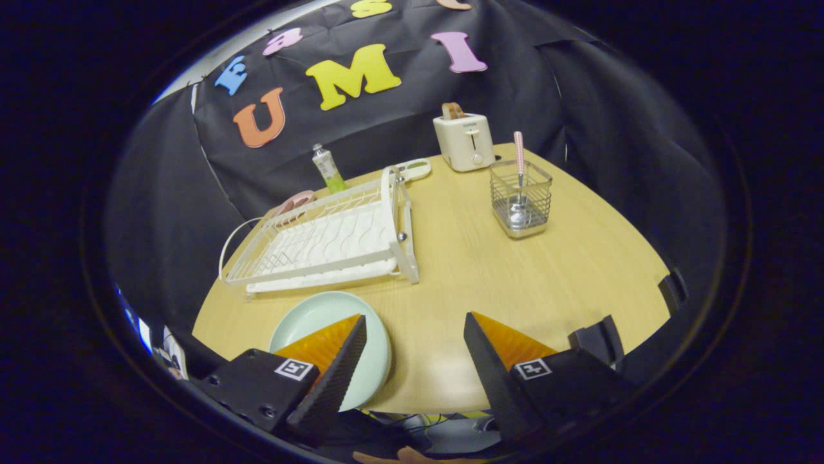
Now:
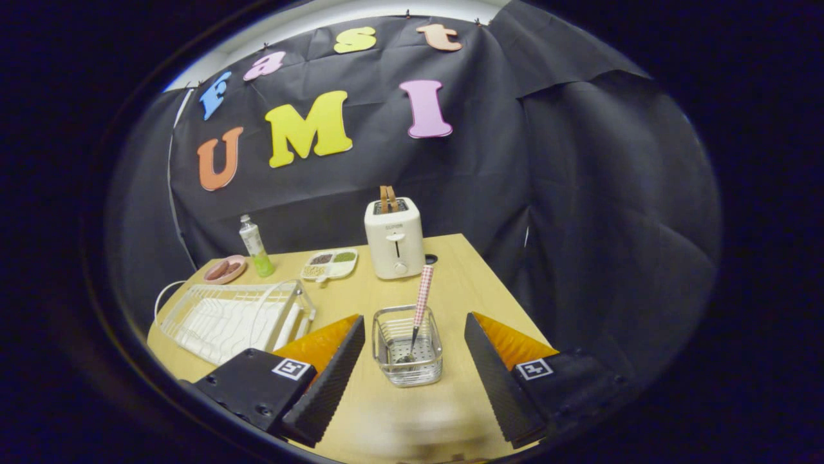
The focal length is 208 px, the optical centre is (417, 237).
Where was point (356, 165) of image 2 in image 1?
[409, 95]
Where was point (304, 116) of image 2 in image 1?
[347, 66]
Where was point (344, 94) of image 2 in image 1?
[381, 45]
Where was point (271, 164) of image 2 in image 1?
[323, 107]
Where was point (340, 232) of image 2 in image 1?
[401, 152]
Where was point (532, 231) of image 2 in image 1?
[570, 147]
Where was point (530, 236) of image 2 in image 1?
[569, 152]
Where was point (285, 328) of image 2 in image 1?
[387, 219]
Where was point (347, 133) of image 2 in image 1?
[394, 73]
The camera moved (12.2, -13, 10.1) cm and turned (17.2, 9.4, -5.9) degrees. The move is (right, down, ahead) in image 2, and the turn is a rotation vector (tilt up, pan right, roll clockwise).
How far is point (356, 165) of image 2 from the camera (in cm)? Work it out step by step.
Same point in image 1: (409, 95)
Lens distortion: too large to triangulate
Depth by eye ≈ 66.9 cm
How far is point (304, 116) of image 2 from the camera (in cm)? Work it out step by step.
Same point in image 1: (347, 66)
Lens distortion: too large to triangulate
Depth by eye ≈ 55.3 cm
